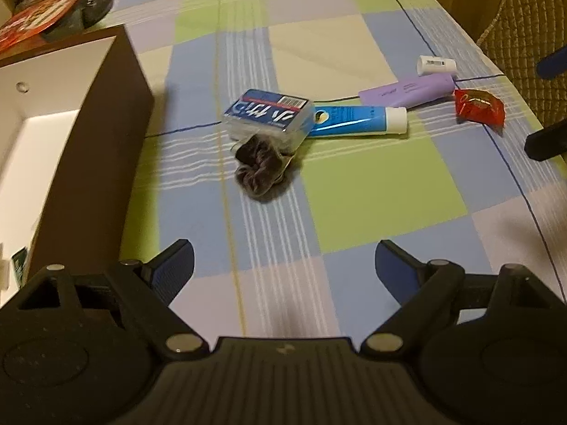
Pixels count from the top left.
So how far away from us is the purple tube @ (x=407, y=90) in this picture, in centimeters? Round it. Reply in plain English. From the viewpoint of this photo, the purple tube @ (x=407, y=90) is 36 cm away.
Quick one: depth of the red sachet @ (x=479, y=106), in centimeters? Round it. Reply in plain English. Looking through the camera, the red sachet @ (x=479, y=106) is about 34 cm away.
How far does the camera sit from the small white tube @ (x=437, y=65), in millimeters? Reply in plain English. The camera is separated from the small white tube @ (x=437, y=65) by 383 mm.
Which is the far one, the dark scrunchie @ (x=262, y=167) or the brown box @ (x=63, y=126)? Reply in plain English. Out of the dark scrunchie @ (x=262, y=167) and the brown box @ (x=63, y=126), the one further from the camera is the brown box.
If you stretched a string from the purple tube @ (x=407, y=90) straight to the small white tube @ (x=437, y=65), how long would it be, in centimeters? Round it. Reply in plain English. The distance of the purple tube @ (x=407, y=90) from the small white tube @ (x=437, y=65) is about 7 cm.
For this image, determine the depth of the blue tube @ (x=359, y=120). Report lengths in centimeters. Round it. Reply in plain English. Measured from the camera, the blue tube @ (x=359, y=120) is 34 cm away.
